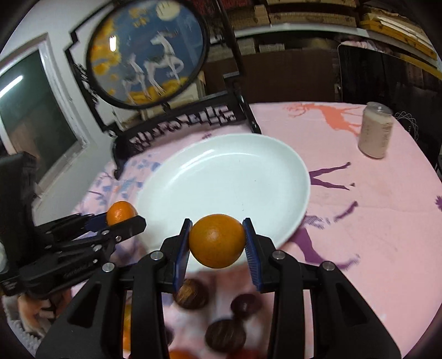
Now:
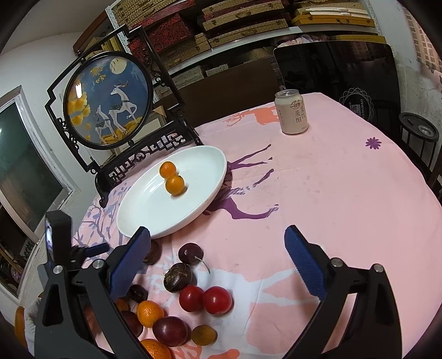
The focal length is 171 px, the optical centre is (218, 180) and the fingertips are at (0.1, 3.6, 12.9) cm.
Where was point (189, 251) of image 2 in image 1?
[249, 306]
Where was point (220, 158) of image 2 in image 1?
[297, 165]
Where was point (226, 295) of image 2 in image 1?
out of view
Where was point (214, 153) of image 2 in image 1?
[287, 154]
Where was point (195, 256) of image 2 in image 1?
[254, 312]
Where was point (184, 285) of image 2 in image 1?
[237, 347]
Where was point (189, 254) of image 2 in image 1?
[248, 309]
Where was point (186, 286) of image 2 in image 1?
[240, 349]
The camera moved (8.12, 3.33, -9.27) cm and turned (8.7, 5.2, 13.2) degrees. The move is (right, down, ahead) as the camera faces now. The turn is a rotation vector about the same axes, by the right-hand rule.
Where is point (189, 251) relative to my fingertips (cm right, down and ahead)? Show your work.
Same point in image 1: (249, 306)
Lens distortion: too large to triangulate
Estimated depth ~ 19.6 cm
Right of the camera ~ -3.6 cm
Down from the camera ~ 8.9 cm
Offset = (right, down, depth) - fingertips = (-3.6, 8.9, 19.6) - (0.1, 3.6, 12.9) = (-3.7, 5.3, 6.7) cm
Is that point where the fingertips would close? no
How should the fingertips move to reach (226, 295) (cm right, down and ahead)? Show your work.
Same point in image 1: out of view, so can't triangulate
Estimated depth ~ 13.9 cm
Right of the camera ~ 0.7 cm
Down from the camera ~ 11.3 cm
Offset = (right, down, depth) - fingertips = (0.7, 11.3, 13.9) - (0.1, 3.6, 12.9) = (0.6, 7.7, 1.0) cm
Is that point where the fingertips would close? no
